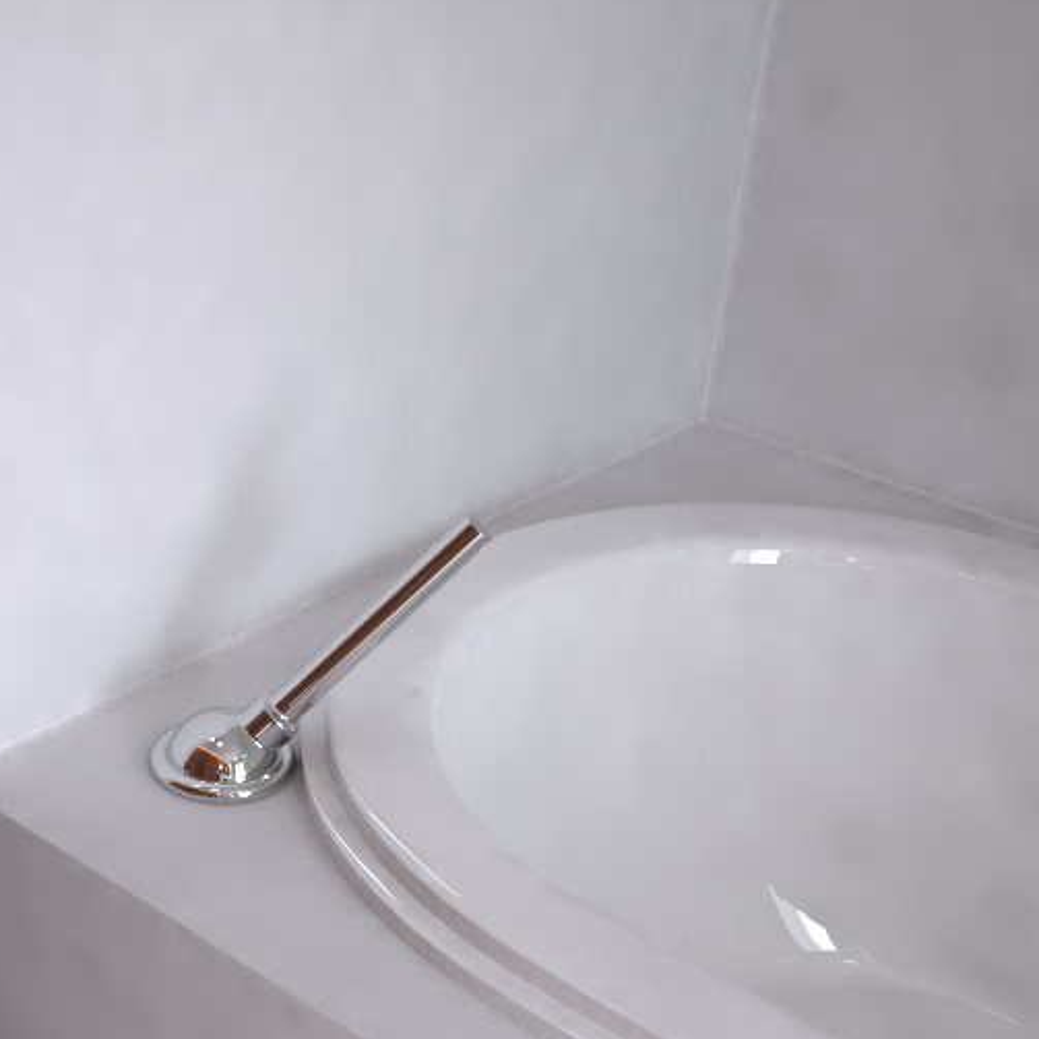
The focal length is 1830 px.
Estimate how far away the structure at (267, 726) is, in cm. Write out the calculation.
Opposite edges: (154, 778), (486, 538)
Actual size: about 30.6 cm
Size in pixels = sqrt((486 - 154)^2 + (778 - 538)^2) = 410 px
Depth = focal length * actual size / size in pixels = 1830 * 30.6 / 410 = 136.6 cm
